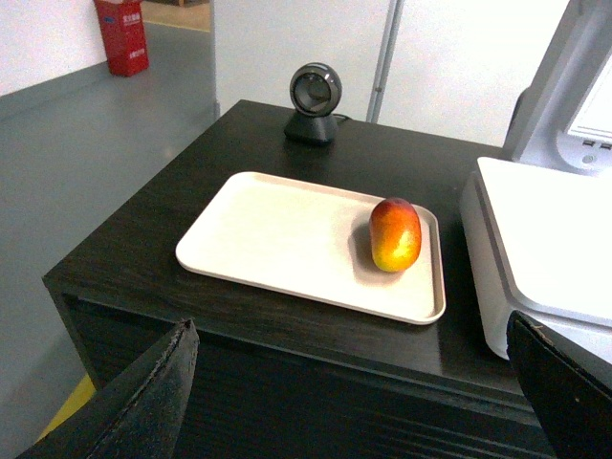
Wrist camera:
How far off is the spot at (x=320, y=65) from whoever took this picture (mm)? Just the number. 657
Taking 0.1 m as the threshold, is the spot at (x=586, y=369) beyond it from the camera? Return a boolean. false
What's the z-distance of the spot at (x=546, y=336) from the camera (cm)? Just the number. 8.6
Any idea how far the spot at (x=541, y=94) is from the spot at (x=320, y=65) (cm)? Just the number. 34.8
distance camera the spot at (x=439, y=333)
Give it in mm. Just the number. 389
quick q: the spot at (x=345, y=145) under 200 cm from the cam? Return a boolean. true
